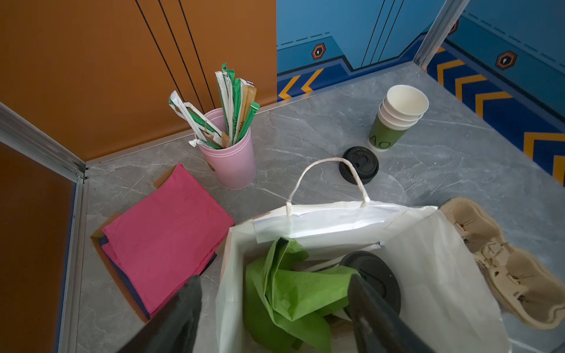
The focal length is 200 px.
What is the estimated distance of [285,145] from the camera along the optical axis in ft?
1.84

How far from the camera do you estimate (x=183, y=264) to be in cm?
37.4

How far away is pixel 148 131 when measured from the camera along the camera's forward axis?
0.57m

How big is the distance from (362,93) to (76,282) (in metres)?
0.87

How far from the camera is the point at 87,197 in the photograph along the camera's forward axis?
49.1 centimetres

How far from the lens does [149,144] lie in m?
0.57

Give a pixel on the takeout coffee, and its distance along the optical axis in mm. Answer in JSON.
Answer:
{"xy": [371, 275], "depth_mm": 256}

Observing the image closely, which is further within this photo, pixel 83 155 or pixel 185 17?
pixel 83 155

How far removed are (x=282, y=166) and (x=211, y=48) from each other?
315mm

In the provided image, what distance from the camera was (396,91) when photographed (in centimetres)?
44.7

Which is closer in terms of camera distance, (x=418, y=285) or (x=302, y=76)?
(x=418, y=285)

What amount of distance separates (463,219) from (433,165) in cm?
15.0

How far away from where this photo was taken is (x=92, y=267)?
41.3 cm

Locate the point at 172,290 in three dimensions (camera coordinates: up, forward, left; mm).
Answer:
(-197, 354, 185)

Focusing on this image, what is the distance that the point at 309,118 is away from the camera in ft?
1.99

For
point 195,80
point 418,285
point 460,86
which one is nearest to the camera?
point 418,285

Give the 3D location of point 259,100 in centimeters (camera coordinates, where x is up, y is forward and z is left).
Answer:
(21.8, 64.1, 5.2)

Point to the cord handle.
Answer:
(328, 159)

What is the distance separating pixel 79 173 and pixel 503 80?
4.068 ft
